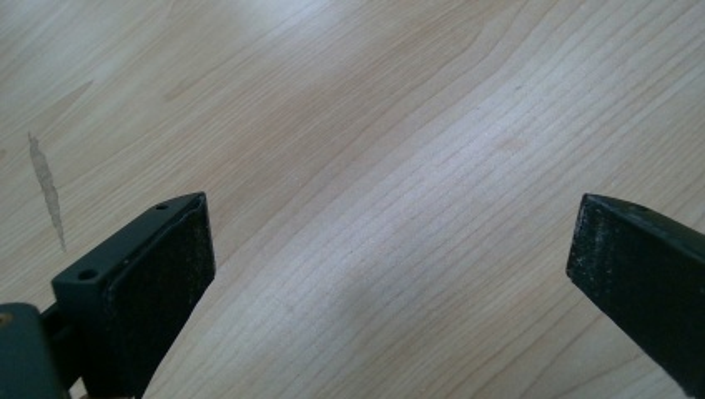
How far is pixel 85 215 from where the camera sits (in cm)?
22.1

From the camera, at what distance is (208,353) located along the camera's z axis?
6.96 inches

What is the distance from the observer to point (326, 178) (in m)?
0.186

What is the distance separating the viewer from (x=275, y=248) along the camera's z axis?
0.183 metres

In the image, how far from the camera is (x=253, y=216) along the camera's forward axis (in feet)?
0.626

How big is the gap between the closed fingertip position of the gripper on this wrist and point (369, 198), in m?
0.065

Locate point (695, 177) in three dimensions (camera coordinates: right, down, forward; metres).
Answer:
(0.137, -0.009, 0.143)

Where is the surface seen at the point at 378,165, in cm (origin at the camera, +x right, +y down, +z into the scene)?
(1.3, -1.7, 18.0)

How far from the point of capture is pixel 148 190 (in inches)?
8.43

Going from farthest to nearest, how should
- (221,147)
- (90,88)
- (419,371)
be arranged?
(90,88)
(221,147)
(419,371)

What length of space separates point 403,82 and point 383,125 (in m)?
0.026

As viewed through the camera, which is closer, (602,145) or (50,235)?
(602,145)

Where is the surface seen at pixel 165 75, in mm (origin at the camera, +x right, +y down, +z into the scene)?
(-124, -82, 237)

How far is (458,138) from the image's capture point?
17.3 centimetres

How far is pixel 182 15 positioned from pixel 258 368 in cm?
23.4

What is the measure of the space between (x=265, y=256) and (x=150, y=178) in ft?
0.308

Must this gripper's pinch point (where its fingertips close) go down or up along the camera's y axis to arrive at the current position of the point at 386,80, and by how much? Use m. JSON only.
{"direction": "up", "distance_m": 0.066}

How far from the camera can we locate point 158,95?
233mm

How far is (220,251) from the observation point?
0.190 meters

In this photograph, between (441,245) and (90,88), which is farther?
(90,88)

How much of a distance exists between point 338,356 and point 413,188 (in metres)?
0.084

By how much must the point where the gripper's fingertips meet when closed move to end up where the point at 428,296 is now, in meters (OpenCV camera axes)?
(0.023, 0.040, 0.046)

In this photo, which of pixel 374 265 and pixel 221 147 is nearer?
pixel 374 265

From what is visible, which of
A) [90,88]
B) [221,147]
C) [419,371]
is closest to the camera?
[419,371]

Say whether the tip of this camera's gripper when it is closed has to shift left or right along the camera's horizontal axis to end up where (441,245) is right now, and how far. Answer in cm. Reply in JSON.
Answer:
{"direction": "right", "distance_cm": 3.0}

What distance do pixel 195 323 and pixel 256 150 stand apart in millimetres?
96

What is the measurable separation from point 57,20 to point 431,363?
36.6 centimetres
